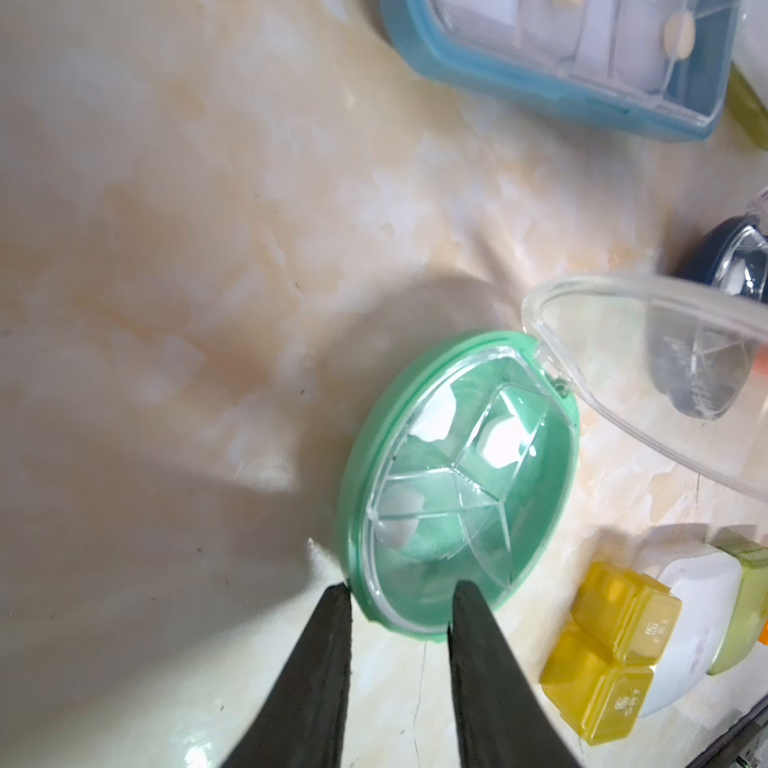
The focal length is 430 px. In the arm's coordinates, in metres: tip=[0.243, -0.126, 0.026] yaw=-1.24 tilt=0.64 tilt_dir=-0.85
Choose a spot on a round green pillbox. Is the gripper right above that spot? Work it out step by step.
Round green pillbox: at (456, 477)
Where the gripper would land: (395, 616)
Error right in the image: about 0.024 m
Error up in the image: about 0.023 m
Image right, in the arm's axes = (cos(yaw), sin(yaw)) = (cos(-1.24), sin(-1.24)) = (0.325, -0.946)
Image up, in the arm's axes = (-sin(yaw), cos(yaw)) = (0.946, 0.325)
Move = error right * image right + error up * image up = 0.024 * (0.325, -0.946) + 0.023 * (0.946, 0.325) = (0.030, -0.015) m
Goal = tip + move = (0.243, -0.126) + (0.030, -0.015) = (0.273, -0.141) m
Length of the move = sqrt(0.030^2 + (-0.015)^2) = 0.034 m
Lined up (within 0.02 m)? 0.034 >= 0.02, so no
